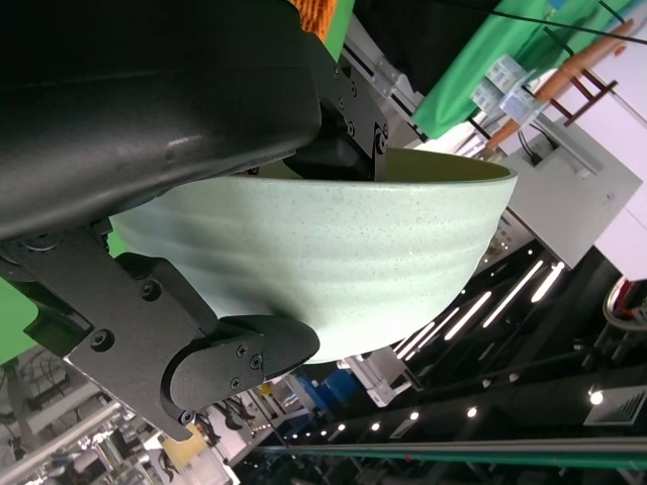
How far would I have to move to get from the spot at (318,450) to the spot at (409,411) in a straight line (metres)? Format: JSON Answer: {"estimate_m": 1.77}
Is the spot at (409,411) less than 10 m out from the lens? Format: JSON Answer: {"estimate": true}
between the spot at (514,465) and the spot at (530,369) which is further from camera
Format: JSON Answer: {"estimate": "spot at (530,369)"}
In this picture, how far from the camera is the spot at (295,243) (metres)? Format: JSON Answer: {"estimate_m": 0.10}
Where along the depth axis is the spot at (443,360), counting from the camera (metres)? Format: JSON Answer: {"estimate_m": 6.67}
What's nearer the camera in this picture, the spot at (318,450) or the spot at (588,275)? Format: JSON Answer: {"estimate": "spot at (588,275)"}
